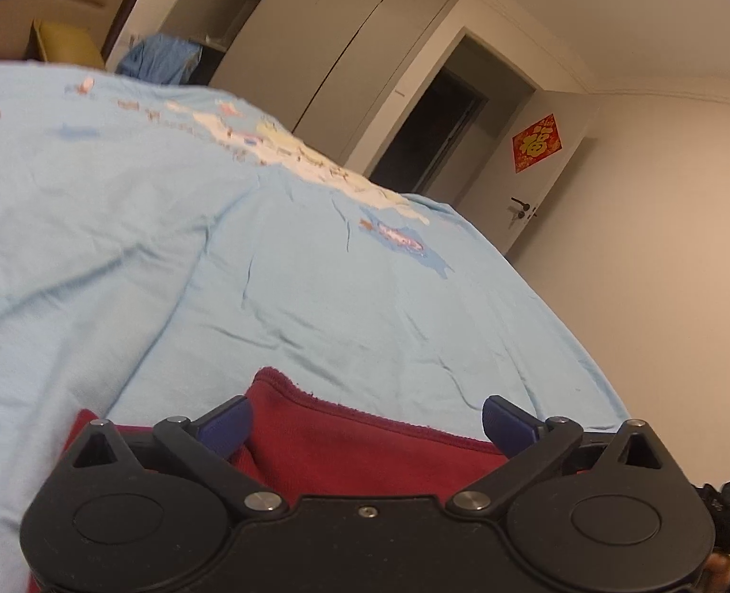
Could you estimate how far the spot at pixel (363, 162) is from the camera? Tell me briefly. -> About 267 cm.
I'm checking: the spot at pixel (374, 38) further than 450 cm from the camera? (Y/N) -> N.
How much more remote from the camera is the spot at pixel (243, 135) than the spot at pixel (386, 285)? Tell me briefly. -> Estimated 49 cm.
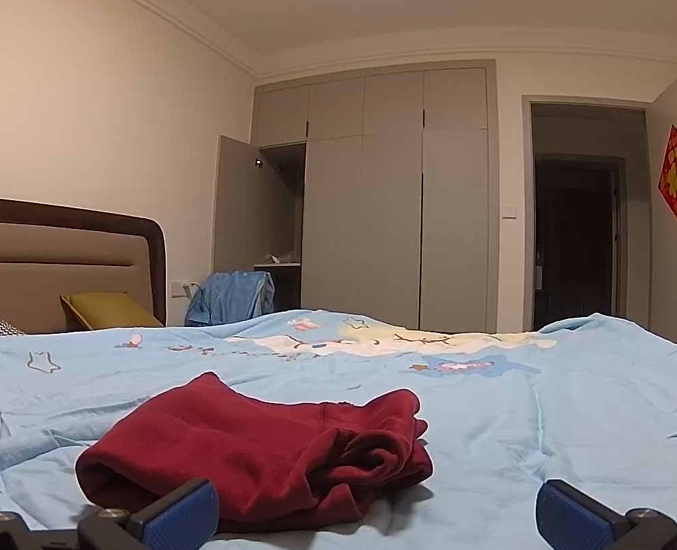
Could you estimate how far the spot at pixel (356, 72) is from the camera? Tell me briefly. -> About 335 cm.
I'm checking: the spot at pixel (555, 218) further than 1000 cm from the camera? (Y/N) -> N.
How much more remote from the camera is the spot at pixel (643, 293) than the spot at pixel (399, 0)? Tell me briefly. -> Estimated 70 cm.
